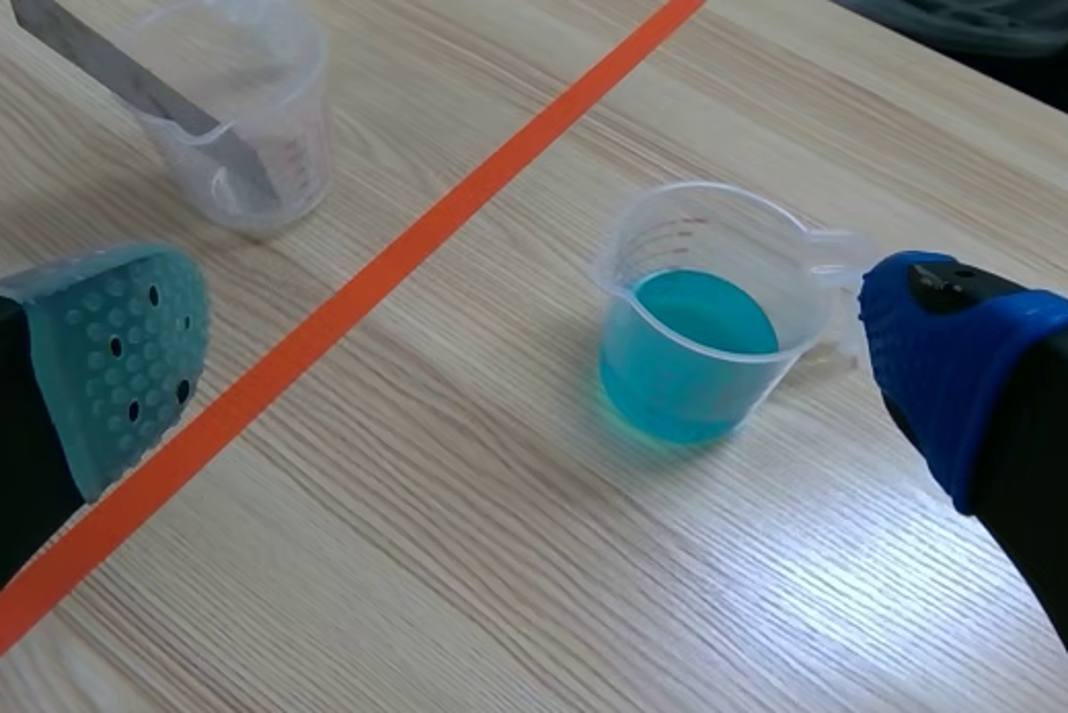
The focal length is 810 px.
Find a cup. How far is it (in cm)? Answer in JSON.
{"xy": [723, 286], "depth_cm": 37.5}
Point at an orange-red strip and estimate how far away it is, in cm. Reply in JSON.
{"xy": [85, 547], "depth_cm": 31.2}
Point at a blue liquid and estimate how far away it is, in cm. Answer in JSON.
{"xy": [687, 397], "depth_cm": 32.9}
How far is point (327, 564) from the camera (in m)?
0.32
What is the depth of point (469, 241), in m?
0.42
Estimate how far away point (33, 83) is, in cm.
44.9
